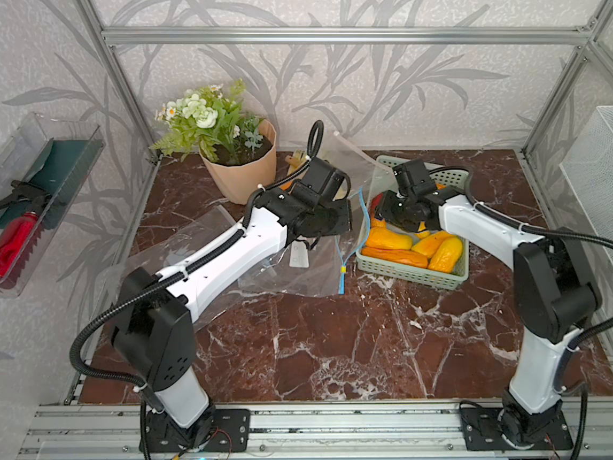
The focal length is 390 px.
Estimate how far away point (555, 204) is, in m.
1.15
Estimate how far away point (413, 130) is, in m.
1.23
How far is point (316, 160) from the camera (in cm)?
64.3
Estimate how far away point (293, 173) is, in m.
0.65
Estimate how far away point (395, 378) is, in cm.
81.3
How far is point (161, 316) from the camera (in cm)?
43.2
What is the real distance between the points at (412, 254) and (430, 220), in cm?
25.0
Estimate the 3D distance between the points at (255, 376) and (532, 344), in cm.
53.4
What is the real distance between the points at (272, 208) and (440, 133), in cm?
81.1
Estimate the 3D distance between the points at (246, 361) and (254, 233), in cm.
43.4
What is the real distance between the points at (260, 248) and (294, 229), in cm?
6.7
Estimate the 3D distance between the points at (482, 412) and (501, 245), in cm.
40.9
